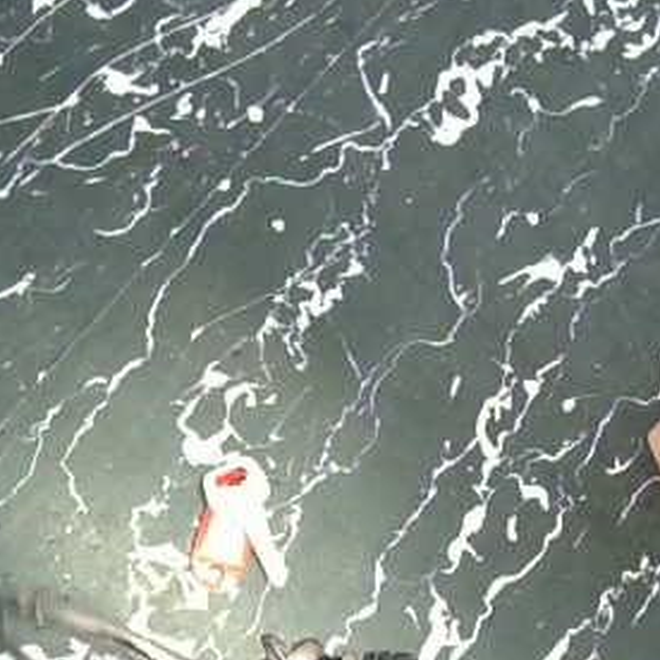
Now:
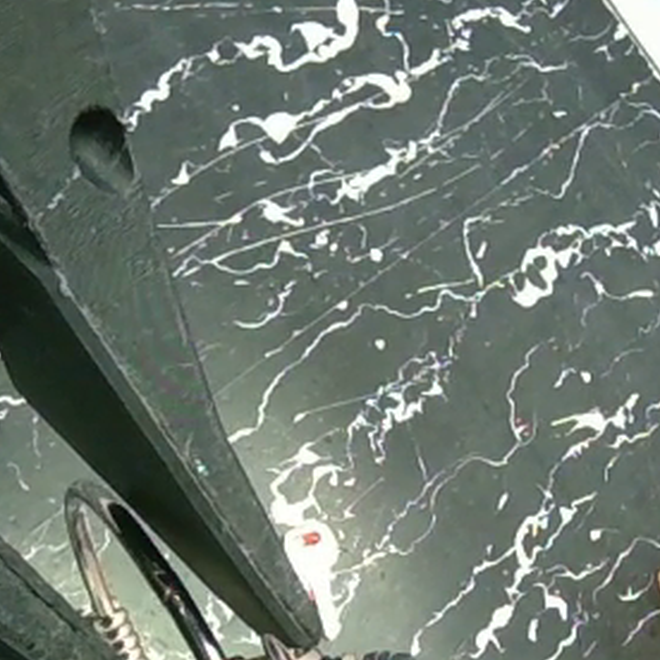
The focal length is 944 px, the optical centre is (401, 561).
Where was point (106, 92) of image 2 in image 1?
moved
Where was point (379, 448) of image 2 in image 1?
[298, 352]
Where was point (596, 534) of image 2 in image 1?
[570, 404]
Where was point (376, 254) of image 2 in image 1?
[255, 113]
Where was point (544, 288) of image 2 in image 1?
[466, 117]
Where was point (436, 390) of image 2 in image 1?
[356, 269]
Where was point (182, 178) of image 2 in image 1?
out of view
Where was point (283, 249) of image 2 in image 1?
[138, 128]
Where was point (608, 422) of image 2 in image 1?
[566, 268]
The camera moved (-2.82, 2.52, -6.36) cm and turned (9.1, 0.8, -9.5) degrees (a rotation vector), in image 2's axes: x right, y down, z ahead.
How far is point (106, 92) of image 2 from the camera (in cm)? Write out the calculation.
Same point in image 1: it moved, so can't triangulate
Depth by eye ~ 10.9 cm
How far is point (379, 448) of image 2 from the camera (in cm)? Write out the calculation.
Same point in image 1: (298, 352)
Lens distortion: small
With the camera's turn undone = (298, 352) rotated by (-9.1, -0.8, 9.5) degrees = (310, 490)
Shift in x = 310 - 379 = -69 px
Pixels from centre = 310 - 401 = -91 px
Depth = (focal length * move right - pixels from centre * move ahead) / shift = (944 * (-2.82) - (-91) * (-6.36)) / (-69) = (-2662.08 - 578.76) / (-69) = -3240.84 / (-69) = 47.0 cm
